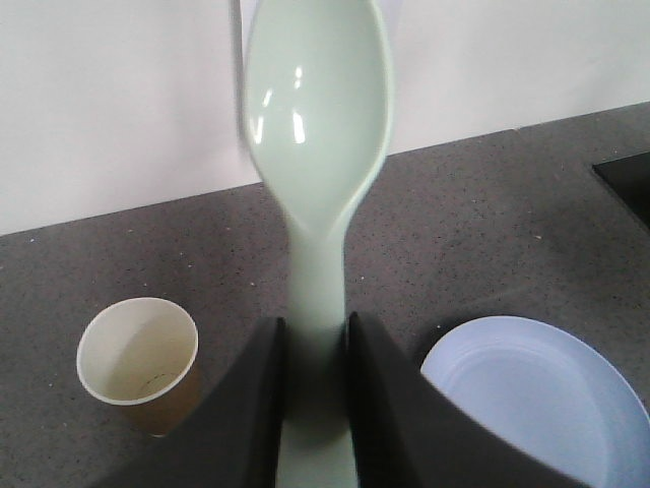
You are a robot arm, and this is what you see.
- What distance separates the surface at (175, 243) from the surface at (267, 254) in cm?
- 10.8 cm
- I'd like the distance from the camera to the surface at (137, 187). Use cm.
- 62.7 cm
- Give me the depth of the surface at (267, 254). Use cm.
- 58.5 cm
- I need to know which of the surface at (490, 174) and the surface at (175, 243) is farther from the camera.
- the surface at (490, 174)
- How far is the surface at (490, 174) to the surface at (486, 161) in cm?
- 2.4 cm
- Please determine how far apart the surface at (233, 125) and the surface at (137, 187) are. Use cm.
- 14.6 cm
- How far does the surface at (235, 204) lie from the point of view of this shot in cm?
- 62.5 cm
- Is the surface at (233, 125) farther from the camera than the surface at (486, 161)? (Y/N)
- N
